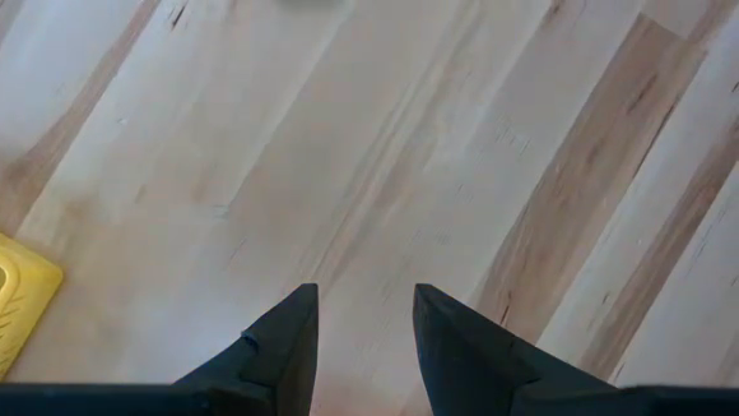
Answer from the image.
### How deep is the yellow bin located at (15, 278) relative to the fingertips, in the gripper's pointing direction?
Roughly 4.8 cm.

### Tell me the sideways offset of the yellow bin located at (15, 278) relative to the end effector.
Estimate: 13.5 cm left.

